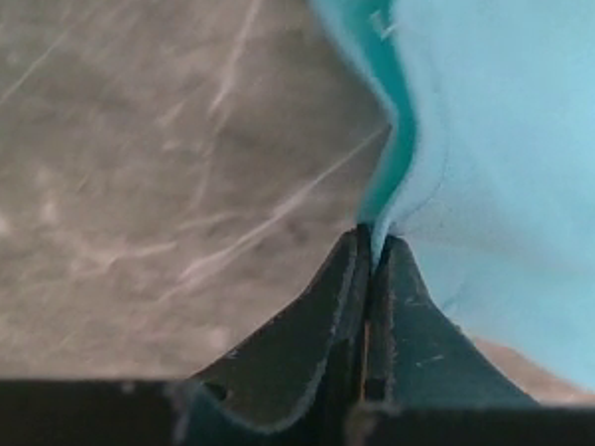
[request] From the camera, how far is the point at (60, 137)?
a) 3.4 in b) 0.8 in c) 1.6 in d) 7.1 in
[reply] d) 7.1 in
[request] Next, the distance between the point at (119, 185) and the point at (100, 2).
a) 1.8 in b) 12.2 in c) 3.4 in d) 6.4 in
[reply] a) 1.8 in
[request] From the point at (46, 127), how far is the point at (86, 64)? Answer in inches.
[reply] 0.7 in
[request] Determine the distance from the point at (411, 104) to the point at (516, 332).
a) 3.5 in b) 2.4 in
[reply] a) 3.5 in
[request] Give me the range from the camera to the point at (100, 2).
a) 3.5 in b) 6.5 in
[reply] b) 6.5 in
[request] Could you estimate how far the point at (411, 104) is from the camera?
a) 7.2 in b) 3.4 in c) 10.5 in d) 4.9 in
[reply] a) 7.2 in
